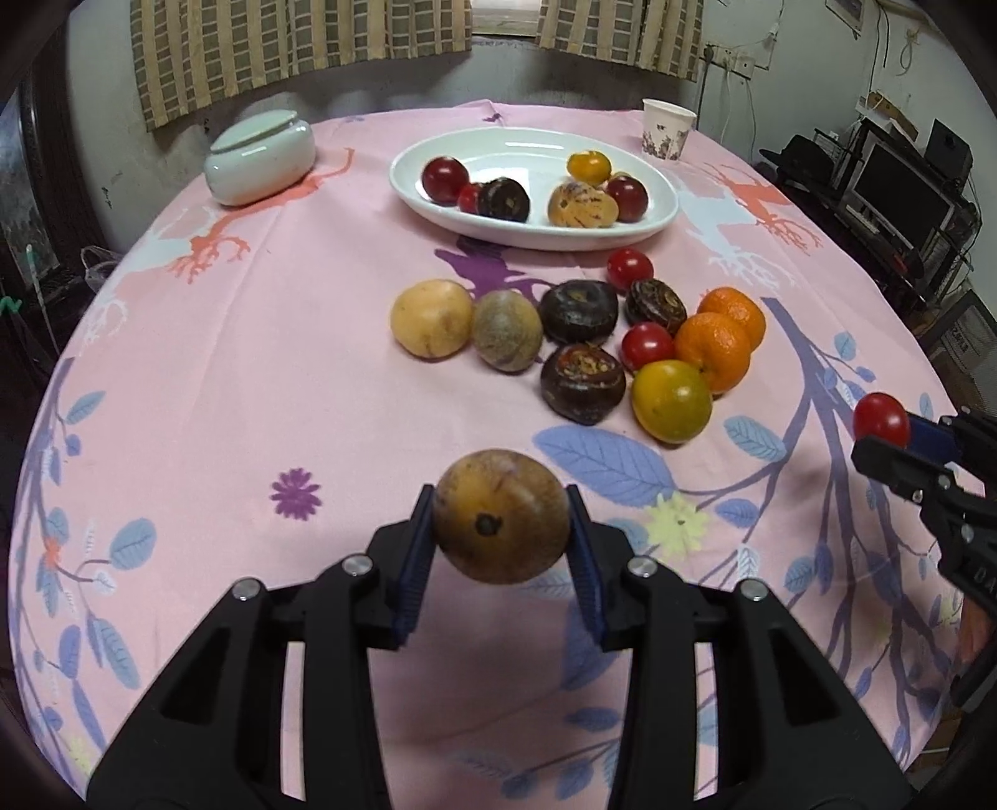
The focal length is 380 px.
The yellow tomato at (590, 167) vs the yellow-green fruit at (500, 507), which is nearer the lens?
yellow-green fruit
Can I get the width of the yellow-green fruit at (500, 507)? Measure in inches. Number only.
1.5
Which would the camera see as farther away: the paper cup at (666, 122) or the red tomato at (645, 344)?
paper cup
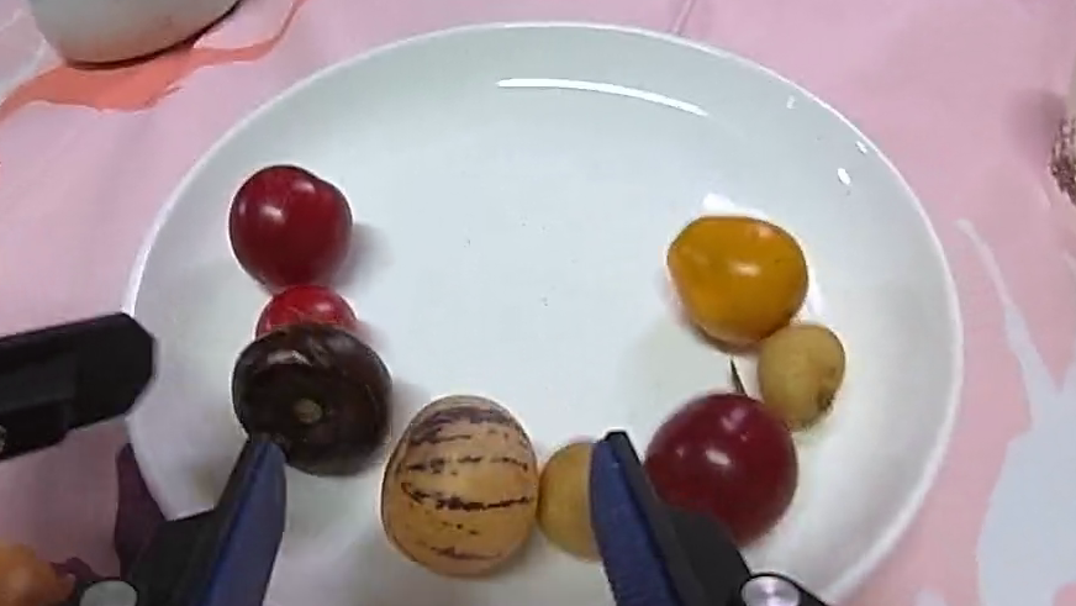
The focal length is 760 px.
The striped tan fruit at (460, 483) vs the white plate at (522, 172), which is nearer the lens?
striped tan fruit
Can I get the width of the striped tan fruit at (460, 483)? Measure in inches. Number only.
1.4
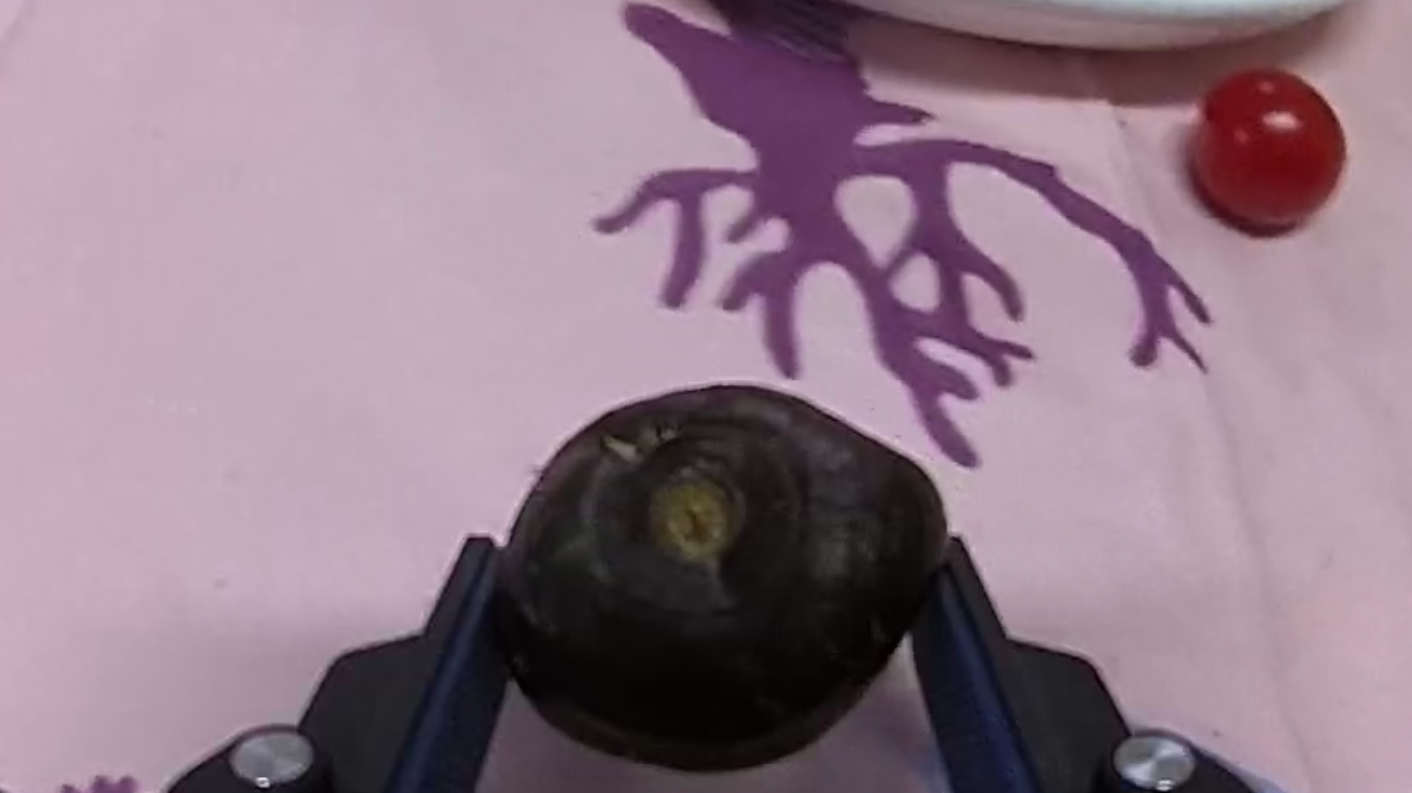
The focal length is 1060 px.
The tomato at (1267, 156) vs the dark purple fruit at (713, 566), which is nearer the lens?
dark purple fruit
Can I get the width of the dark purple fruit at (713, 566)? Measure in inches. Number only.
1.6
